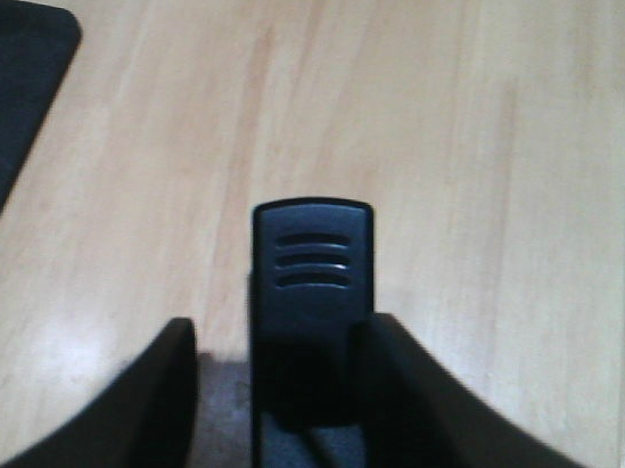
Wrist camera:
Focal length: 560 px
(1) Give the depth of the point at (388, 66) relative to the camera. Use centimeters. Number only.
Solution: 26.5
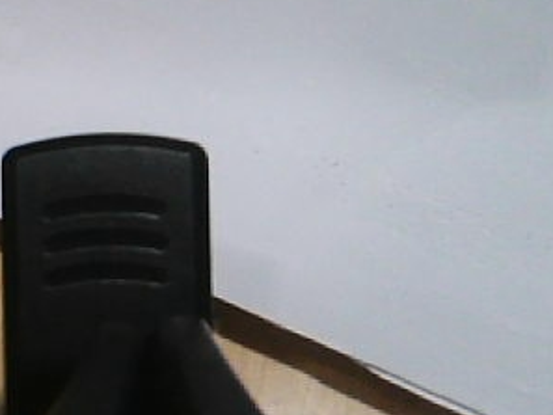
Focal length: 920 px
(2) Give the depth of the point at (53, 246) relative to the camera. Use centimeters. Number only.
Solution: 13.1
